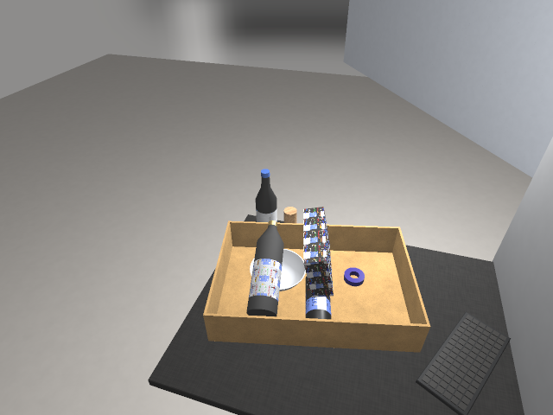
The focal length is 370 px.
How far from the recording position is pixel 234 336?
1.051 m

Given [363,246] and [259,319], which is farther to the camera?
[363,246]

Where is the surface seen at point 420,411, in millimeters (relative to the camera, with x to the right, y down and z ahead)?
(354, 502, 912)

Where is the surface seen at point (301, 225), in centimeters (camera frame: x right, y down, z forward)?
(8.6, 6.2, 129.7)

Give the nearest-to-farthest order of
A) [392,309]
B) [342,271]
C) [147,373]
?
[392,309] < [342,271] < [147,373]

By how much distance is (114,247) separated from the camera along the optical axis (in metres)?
2.491

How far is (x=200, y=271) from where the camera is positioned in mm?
2316

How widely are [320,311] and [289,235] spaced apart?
34.7 cm

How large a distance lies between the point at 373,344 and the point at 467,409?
0.257m

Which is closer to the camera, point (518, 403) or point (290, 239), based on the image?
point (518, 403)

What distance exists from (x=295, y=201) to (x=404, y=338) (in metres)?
1.932

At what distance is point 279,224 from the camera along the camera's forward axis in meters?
1.302

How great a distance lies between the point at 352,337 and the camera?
3.335ft

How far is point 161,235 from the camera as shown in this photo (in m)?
2.584

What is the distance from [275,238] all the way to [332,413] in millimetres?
499

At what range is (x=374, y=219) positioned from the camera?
2705 millimetres

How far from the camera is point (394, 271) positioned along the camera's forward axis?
4.181 feet
